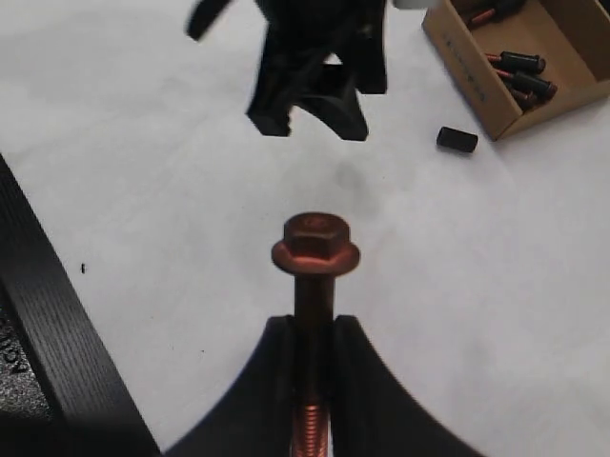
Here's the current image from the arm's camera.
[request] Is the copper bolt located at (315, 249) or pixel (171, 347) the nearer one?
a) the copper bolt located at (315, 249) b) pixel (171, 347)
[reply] a)
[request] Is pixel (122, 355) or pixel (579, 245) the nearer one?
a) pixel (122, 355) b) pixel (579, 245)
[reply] a)
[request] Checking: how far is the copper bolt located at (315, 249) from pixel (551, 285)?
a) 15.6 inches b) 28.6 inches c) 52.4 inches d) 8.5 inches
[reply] a)
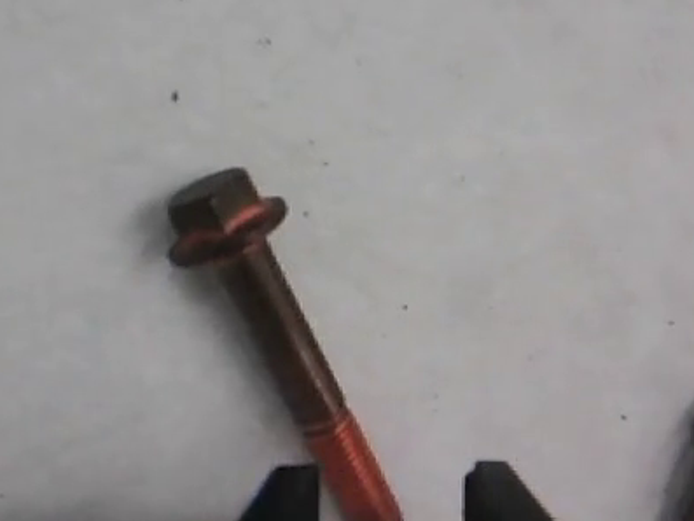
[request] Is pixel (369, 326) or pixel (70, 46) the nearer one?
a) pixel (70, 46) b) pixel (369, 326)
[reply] a)
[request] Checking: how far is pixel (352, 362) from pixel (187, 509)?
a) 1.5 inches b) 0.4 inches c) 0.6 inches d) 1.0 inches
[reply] a)
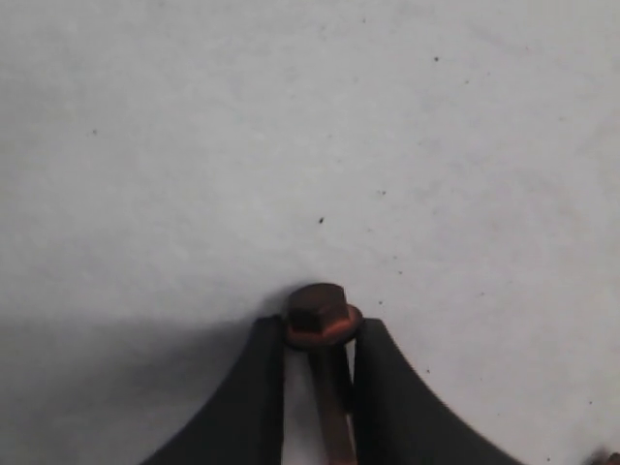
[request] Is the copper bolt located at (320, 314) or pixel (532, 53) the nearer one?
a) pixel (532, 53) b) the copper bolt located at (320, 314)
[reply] b)
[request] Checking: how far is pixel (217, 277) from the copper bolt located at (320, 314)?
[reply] 1.0 inches
